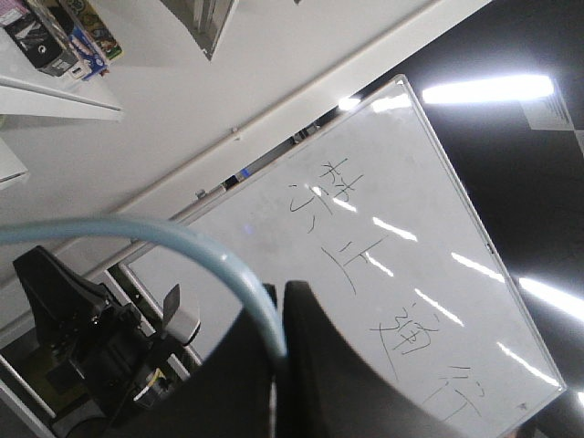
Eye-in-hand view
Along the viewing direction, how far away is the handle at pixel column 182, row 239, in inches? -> 3.4 inches
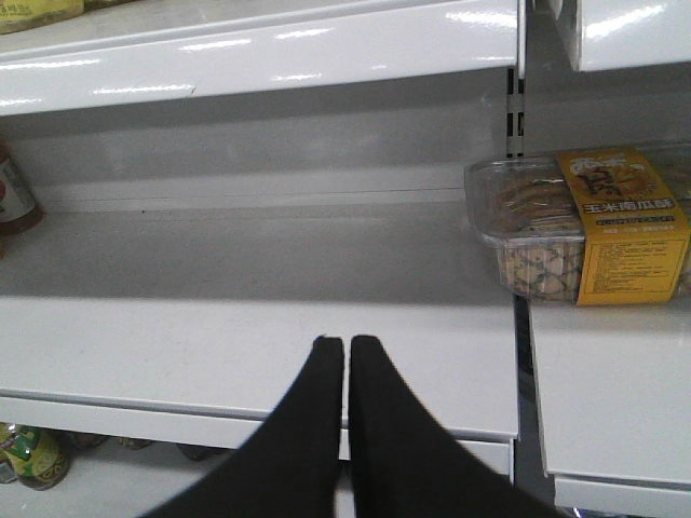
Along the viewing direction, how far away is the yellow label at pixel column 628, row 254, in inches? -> 16.3 inches
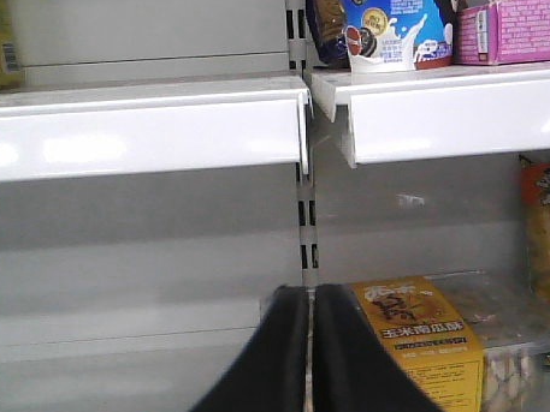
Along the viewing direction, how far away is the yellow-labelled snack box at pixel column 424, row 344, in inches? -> 17.4 inches
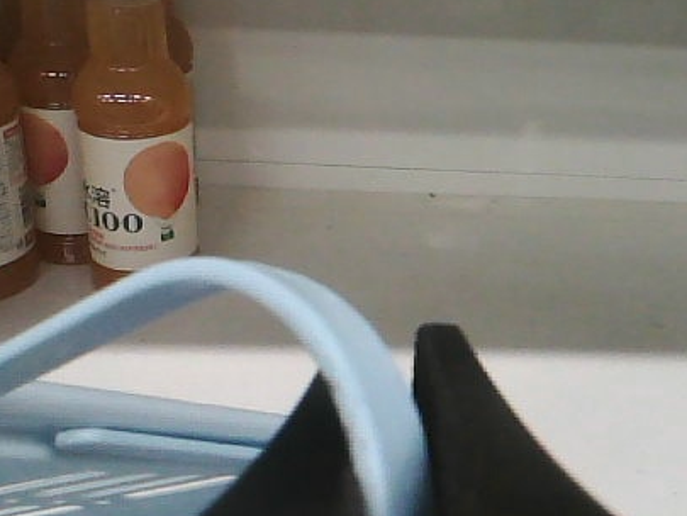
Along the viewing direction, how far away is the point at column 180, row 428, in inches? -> 8.5 inches
